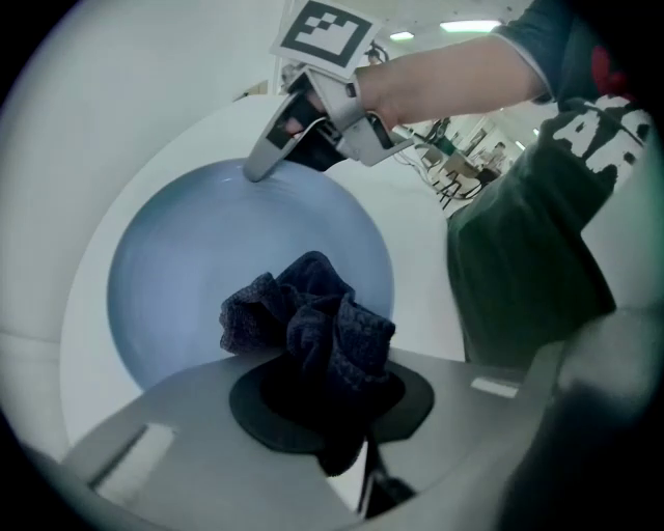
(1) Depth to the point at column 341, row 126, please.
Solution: About 0.10m.
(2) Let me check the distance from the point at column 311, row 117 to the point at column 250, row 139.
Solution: Somewhere around 0.26m.
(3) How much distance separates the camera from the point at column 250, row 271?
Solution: The point at column 250, row 271 sits about 0.15m away.
